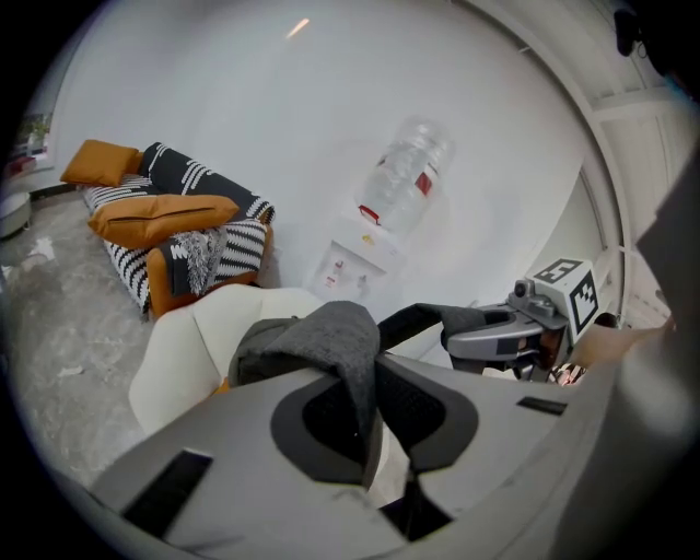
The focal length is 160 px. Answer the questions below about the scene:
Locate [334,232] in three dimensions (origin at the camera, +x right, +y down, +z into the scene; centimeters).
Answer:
(-9.0, -15.4, 56.6)

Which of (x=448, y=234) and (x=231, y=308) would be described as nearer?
(x=231, y=308)

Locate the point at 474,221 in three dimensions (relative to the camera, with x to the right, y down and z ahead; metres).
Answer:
(0.648, -0.308, 0.799)

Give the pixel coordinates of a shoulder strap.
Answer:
(348, 341)

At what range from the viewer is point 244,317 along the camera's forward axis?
487 millimetres

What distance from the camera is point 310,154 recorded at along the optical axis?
28.18 inches

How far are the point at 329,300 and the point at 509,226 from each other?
3.713 ft

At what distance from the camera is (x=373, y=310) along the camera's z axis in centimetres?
104.4

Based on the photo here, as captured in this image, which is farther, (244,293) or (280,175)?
(280,175)

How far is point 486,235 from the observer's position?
822 millimetres

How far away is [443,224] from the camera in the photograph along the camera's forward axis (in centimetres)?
82.2

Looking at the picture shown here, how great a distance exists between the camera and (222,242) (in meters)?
0.493

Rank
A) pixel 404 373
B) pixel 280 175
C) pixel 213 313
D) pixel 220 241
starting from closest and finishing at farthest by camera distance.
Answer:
pixel 404 373, pixel 213 313, pixel 220 241, pixel 280 175

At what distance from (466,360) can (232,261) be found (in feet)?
2.553

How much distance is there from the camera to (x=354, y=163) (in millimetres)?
728

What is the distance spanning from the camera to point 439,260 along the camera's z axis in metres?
0.901

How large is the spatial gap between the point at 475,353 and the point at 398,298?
2.874 feet

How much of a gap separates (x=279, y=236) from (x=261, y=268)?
254mm
